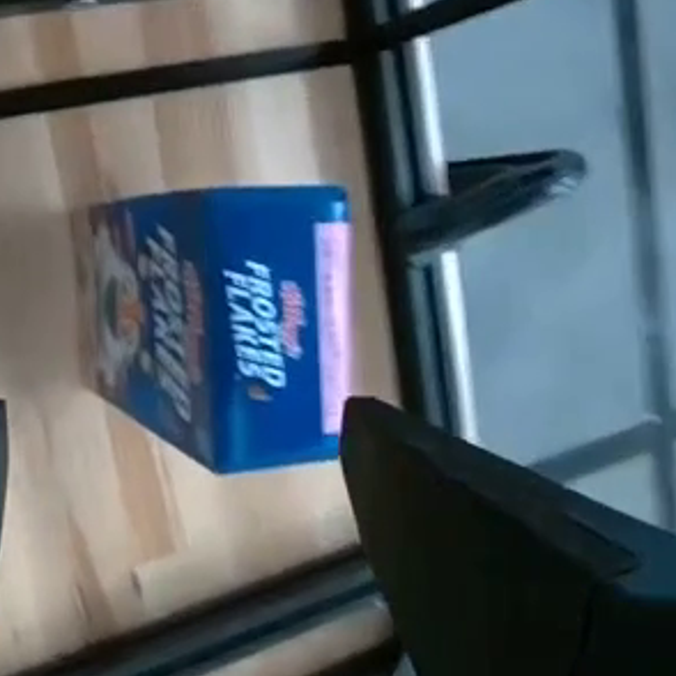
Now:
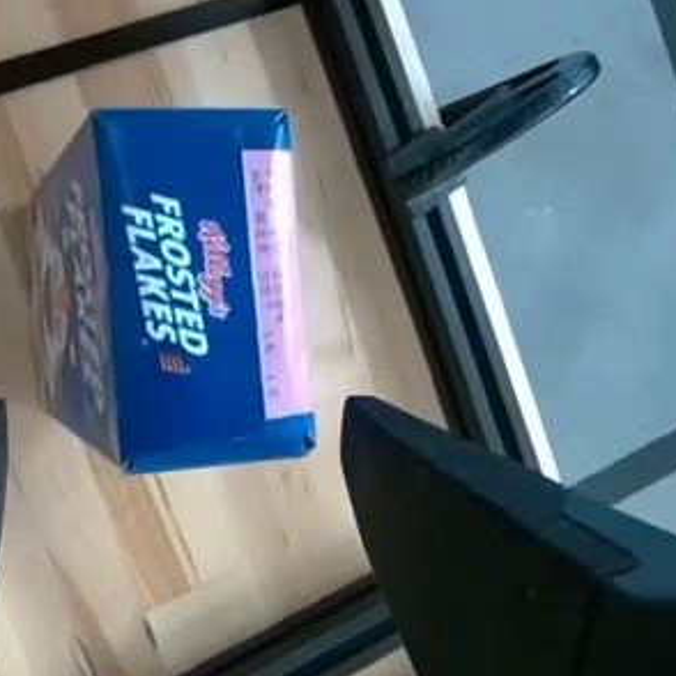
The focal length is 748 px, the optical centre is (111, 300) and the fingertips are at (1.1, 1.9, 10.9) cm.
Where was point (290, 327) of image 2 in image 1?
[343, 362]
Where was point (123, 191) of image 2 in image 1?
[224, 258]
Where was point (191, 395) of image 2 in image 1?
[271, 417]
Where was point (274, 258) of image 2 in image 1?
[334, 310]
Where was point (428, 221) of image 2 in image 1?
[424, 274]
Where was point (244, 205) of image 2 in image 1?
[314, 267]
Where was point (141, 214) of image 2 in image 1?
[237, 277]
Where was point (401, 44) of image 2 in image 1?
[429, 122]
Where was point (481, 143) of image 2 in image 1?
[483, 220]
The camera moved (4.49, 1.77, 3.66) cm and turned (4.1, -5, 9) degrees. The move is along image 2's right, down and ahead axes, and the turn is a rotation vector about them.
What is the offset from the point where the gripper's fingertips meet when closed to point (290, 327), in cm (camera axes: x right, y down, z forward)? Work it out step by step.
In image 1: (343, 362)
Lens distortion: small
Without the rotation = (343, 362) rotated by (-4.1, 5, -9) degrees = (430, 375)
Shift in x = 430 - 290 = 140 px
Pixels from centre = 430 - 111 = 319 px
Depth = (focal length * move right - pixels from centre * move ahead) / shift = (748 * 4.49 - 319 * 3.66) / 140 = (3358.52 - 1167.54) / 140 = 2190.98 / 140 = 15.6 cm
Right of the camera = (x - centre x) * depth / focal length = (290 - 111) * 15.6 / 748 = 3.7 cm
Down from the camera = (y - centre y) * depth / focal length = (327 - 300) * 15.6 / 748 = 0.6 cm
From the fingertips = (right, down, depth) - fingertips = (3.7, 0.6, 15.6) - (1.1, 1.9, 10.9) = (2.6, -1.3, 4.7) cm
Between the fingers? no
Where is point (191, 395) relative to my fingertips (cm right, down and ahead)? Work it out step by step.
In image 1: (271, 417)
Lens distortion: small
Without the rotation = (271, 417) rotated by (-4.1, 5, -9) degrees = (364, 443)
Shift in x = 364 - 191 = 173 px
Pixels from centre = 364 - 111 = 253 px
Depth = (focal length * move right - pixels from centre * move ahead) / shift = (748 * 4.49 - 253 * 3.66) / 173 = (3358.52 - 925.98) / 173 = 2432.54 / 173 = 14.1 cm
Right of the camera = (x - centre x) * depth / focal length = (191 - 111) * 14.1 / 748 = 1.5 cm
Down from the camera = (y - centre y) * depth / focal length = (395 - 300) * 14.1 / 748 = 1.8 cm
From the fingertips = (right, down, depth) - fingertips = (1.5, 1.8, 14.1) - (1.1, 1.9, 10.9) = (0.4, -0.1, 3.2) cm
Between the fingers? no
